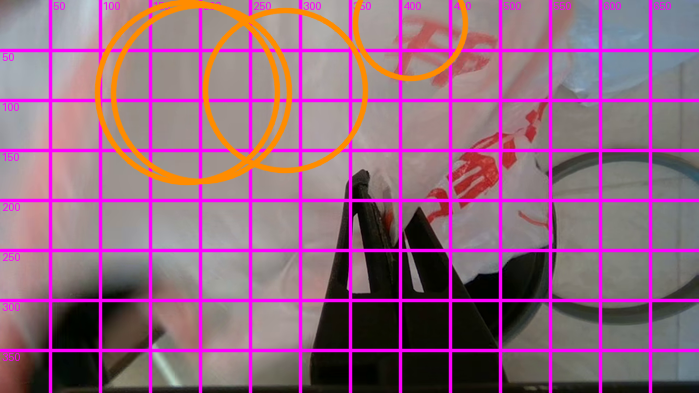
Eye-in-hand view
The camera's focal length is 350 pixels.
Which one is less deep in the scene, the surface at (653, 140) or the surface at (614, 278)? The surface at (653, 140)
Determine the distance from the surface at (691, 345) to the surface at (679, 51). 411 mm
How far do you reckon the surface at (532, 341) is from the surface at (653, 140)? 333 mm
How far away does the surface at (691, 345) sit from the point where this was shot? 473 mm
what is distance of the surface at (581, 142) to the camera 445 mm
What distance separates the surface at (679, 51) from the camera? 321 mm
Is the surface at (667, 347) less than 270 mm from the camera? No
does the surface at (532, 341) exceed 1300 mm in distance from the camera No
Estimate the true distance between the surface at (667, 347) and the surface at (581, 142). 326 mm
